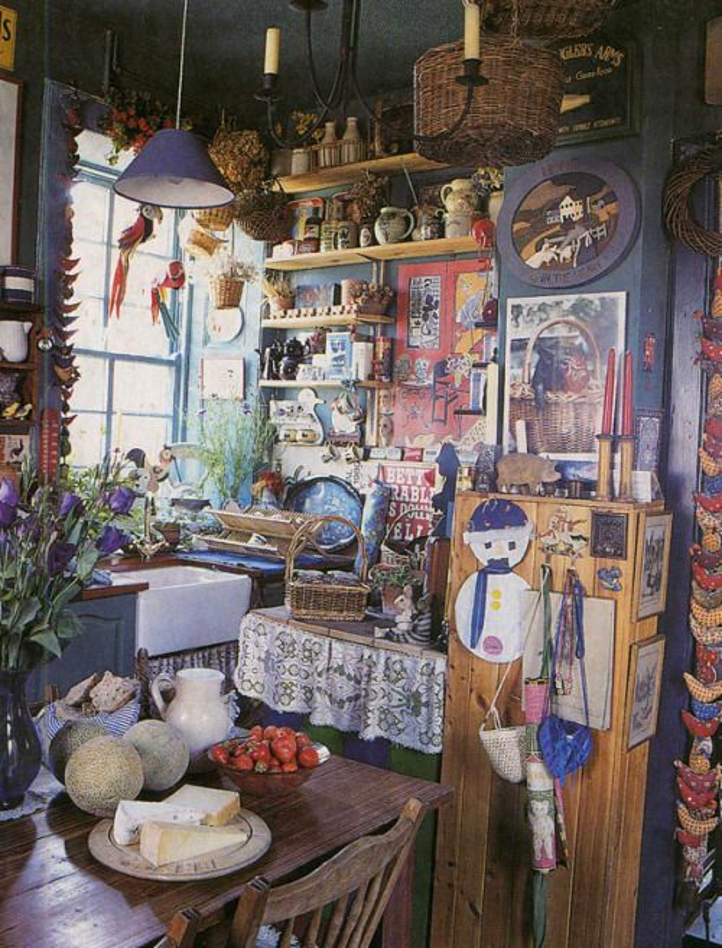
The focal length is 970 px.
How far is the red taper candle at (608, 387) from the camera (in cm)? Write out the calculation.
Edges: (612, 348), (606, 437)
True span ≈ 25.1 cm
Span in pixels = sqrt((612 - 606)^2 + (437 - 348)^2) = 89 px
Distance = focal length * true span / span in pixels = 970 * 25.1 / 89 = 273.6 cm
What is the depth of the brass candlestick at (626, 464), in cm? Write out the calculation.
Edges: (627, 434), (625, 502)
True span ≈ 19.1 cm
Span in pixels = sqrt((627 - 625)^2 + (502 - 434)^2) = 68 px
Distance = focal length * true span / span in pixels = 970 * 19.1 / 68 = 272.5 cm
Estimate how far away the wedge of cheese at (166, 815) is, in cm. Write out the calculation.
Edges: (113, 823), (202, 823)
True span ≈ 16.3 cm
Span in pixels = 202 - 113 = 89 px
Distance = focal length * true span / span in pixels = 970 * 16.3 / 89 = 177.7 cm
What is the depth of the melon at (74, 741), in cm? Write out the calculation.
Edges: (100, 724), (53, 775)
True span ≈ 14.6 cm
Span in pixels = sqrt((100 - 53)^2 + (775 - 724)^2) = 69 px
Distance = focal length * true span / span in pixels = 970 * 14.6 / 69 = 205.2 cm
